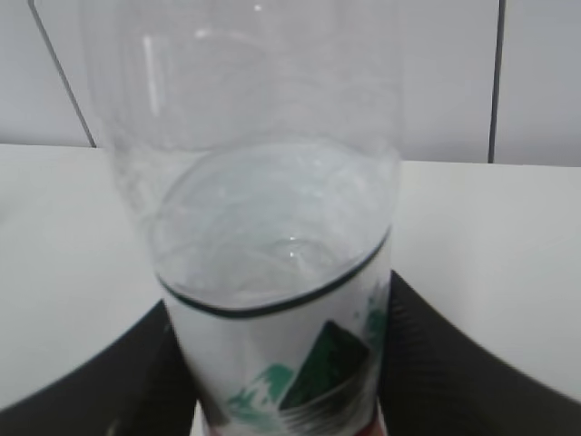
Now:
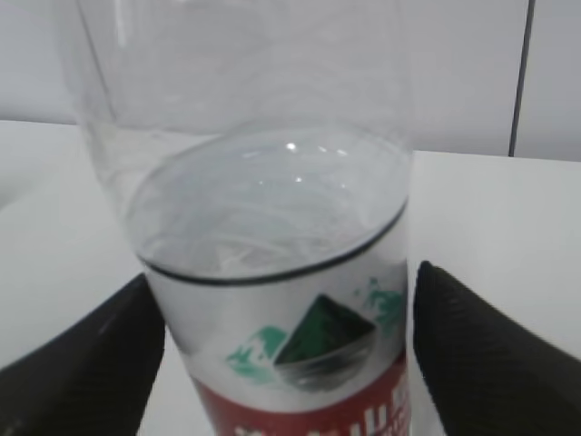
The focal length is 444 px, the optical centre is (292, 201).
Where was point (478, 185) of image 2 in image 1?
[458, 195]
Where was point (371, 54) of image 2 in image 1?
[345, 64]
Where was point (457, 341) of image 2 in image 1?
on the gripper
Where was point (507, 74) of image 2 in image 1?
[483, 80]
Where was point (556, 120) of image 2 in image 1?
[534, 123]
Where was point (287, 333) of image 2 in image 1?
moved
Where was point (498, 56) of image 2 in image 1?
[473, 62]
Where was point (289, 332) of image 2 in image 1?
moved
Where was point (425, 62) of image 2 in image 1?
[399, 70]
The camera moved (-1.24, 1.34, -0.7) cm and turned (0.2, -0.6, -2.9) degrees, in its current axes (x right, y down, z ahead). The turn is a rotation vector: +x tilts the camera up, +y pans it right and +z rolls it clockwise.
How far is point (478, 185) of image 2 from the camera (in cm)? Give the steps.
In image 1: (458, 195)
Lens distortion: small
With the camera's turn undone = (458, 195) rotated by (-0.2, 0.6, 2.9) degrees = (463, 205)
Disparity in y = 205 - 185 = 20 px
Pixels from centre = 205 - 201 = 4 px
Depth = (focal length × move down - pixels from centre × move ahead) / disparity = (444 × 1.34 - 4 × (-0.7)) / 20 = (594.96 - (-2.8)) / 20 = 597.76 / 20 = 29.9 cm
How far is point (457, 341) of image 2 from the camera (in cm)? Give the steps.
In image 1: it moves with the camera, so can't triangulate
Depth by eye ≈ 9.4 cm
